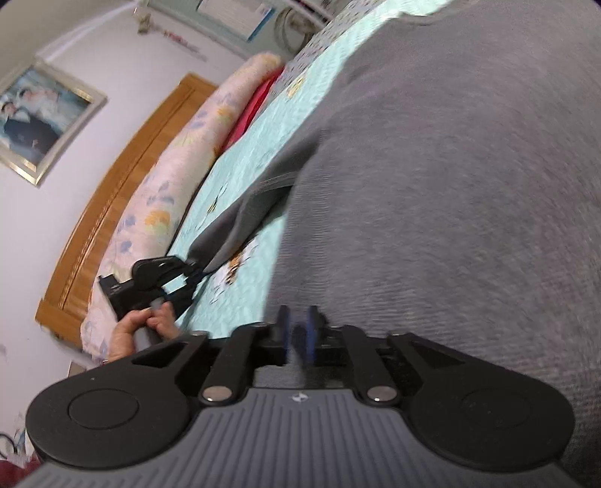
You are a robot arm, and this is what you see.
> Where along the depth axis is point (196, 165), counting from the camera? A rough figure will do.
approx. 100 centimetres
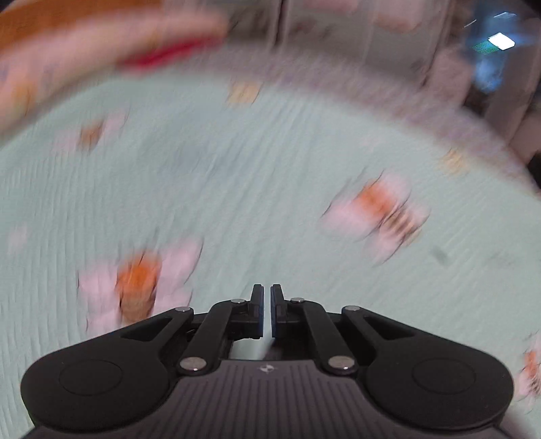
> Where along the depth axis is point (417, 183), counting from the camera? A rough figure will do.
approx. 40 centimetres
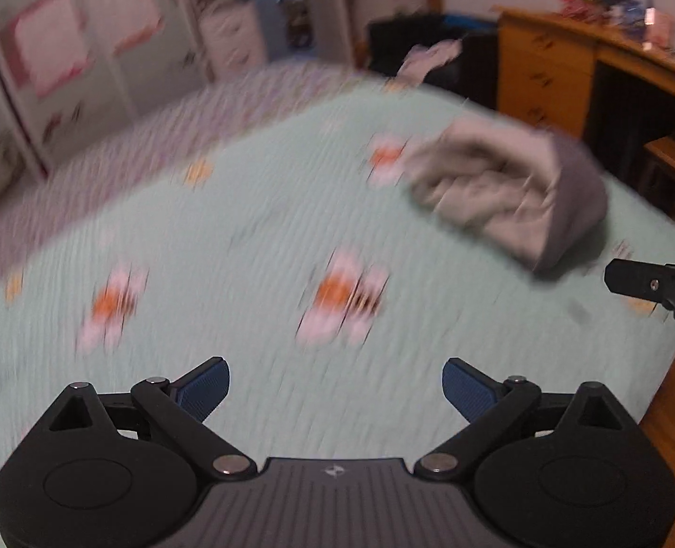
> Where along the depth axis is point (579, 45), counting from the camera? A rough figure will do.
approx. 82 centimetres
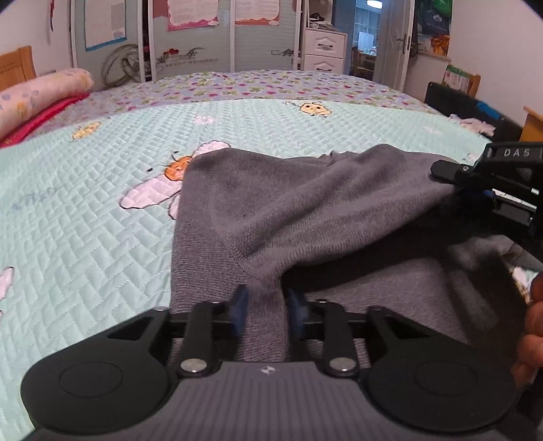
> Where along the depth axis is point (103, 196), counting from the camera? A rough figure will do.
approx. 27 centimetres
